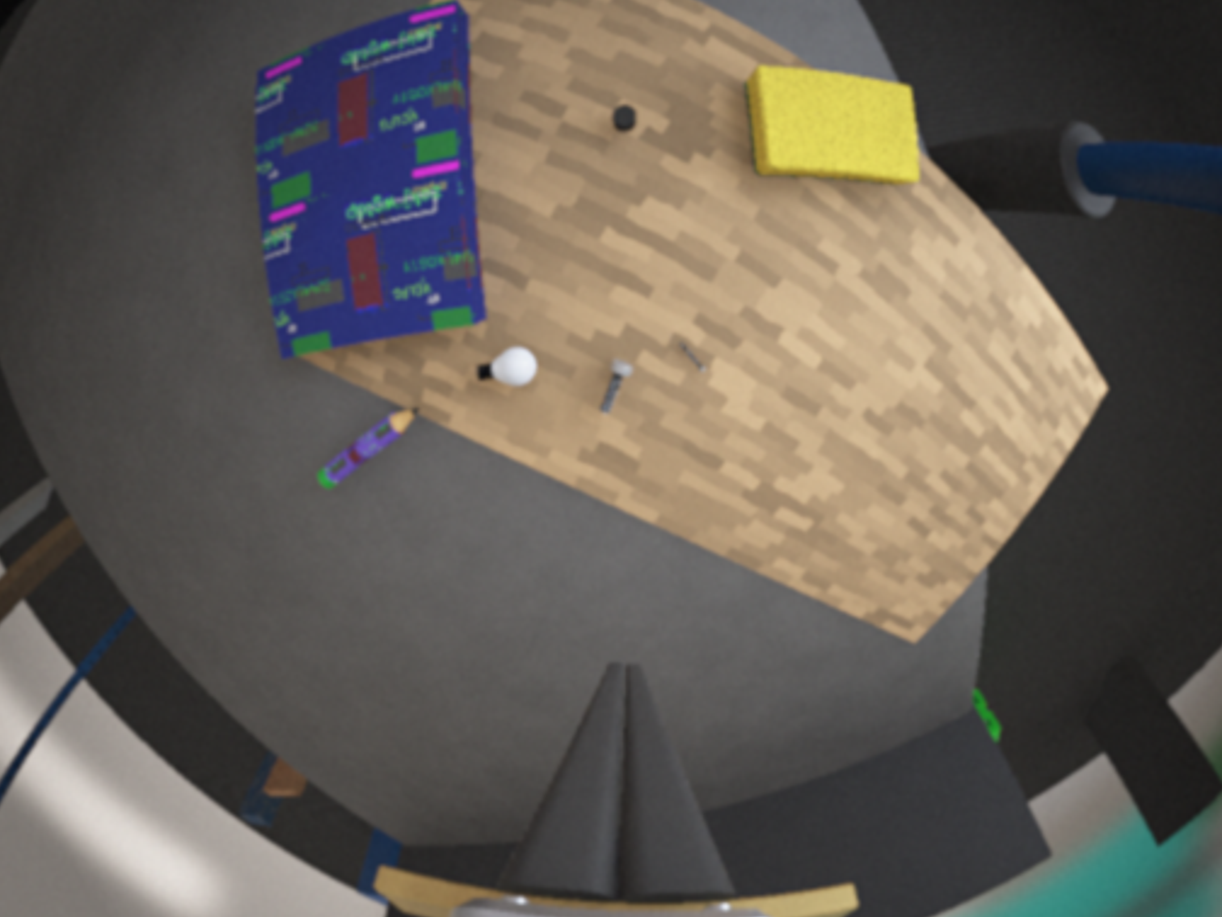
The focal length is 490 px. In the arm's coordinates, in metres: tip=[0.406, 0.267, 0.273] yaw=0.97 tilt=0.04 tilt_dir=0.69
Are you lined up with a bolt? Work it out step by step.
Bolt: pixel (614, 384)
Where the gripper would land: (622, 411)
Gap right in the picture ≈ -0.005 m
Gap up in the picture ≈ 0.023 m
Picture right, in the arm's axes = (cos(yaw), sin(yaw)) = (cos(0.97), sin(0.97)) = (0.565, 0.825)
Picture up, in the arm's axes = (-sin(yaw), cos(yaw)) = (-0.825, 0.565)
Move = gap right × picture right + gap up × picture up = -0.005 × (0.565, 0.825) + 0.023 × (-0.825, 0.565) = (-0.022, 0.009) m
New position = tip + move = (0.406, 0.267) + (-0.022, 0.009) = (0.384, 0.276) m
Distance to move = √((-0.022)² + 0.009²) = 0.024 m
Lined up (within 0.02 m)? 0.024 ≥ 0.02, so no
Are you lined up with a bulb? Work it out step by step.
Bulb: pixel (507, 367)
Where the gripper would land: (622, 411)
Gap right in the picture ≈ -0.076 m
Gap up in the picture ≈ 0.038 m
Picture right, in the arm's axes = (cos(yaw), sin(yaw)) = (cos(0.97), sin(0.97)) = (0.565, 0.825)
Picture up, in the arm's axes = (-sin(yaw), cos(yaw)) = (-0.825, 0.565)
Move = gap right × picture right + gap up × picture up = -0.076 × (0.565, 0.825) + 0.038 × (-0.825, 0.565) = (-0.074, -0.041) m
New position = tip + move = (0.406, 0.267) + (-0.074, -0.041) = (0.332, 0.226) m
Distance to move = √((-0.074)² + (-0.041)²) = 0.085 m
Lined up (within 0.02 m)? 0.085 ≥ 0.02, so no
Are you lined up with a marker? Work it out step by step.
Marker: pixel (364, 447)
Where the gripper would land: (622, 411)
Gap right in the picture ≈ -0.197 m
Gap up in the picture ≈ -0.021 m
Picture right, in the arm's axes = (cos(yaw), sin(yaw)) = (cos(0.97), sin(0.97)) = (0.565, 0.825)
Picture up, in the arm's axes = (-sin(yaw), cos(yaw)) = (-0.825, 0.565)
Move = gap right × picture right + gap up × picture up = -0.197 × (0.565, 0.825) + (-0.021) × (-0.825, 0.565) = (-0.094, -0.174) m
New position = tip + move = (0.406, 0.267) + (-0.094, -0.174) = (0.312, 0.093) m
Distance to move = √((-0.094)² + (-0.174)²) = 0.198 m
Lined up (within 0.02 m)? 0.198 ≥ 0.02, so no
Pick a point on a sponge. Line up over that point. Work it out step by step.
Sponge: pixel (830, 127)
Where the gripper would land: (622, 411)
Gap right in the picture ≈ 0.122 m
Gap up in the picture ≈ 0.210 m
Picture right, in the arm's axes = (cos(yaw), sin(yaw)) = (cos(0.97), sin(0.97)) = (0.565, 0.825)
Picture up, in the arm's axes = (-sin(yaw), cos(yaw)) = (-0.825, 0.565)
Move = gap right × picture right + gap up × picture up = 0.122 × (0.565, 0.825) + 0.210 × (-0.825, 0.565) = (-0.104, 0.219) m
New position = tip + move = (0.406, 0.267) + (-0.104, 0.219) = (0.302, 0.486) m
Distance to move = √((-0.104)² + 0.219²) = 0.242 m
Lined up before moving (within 0.02 m)? 0.242 ≥ 0.02, so no
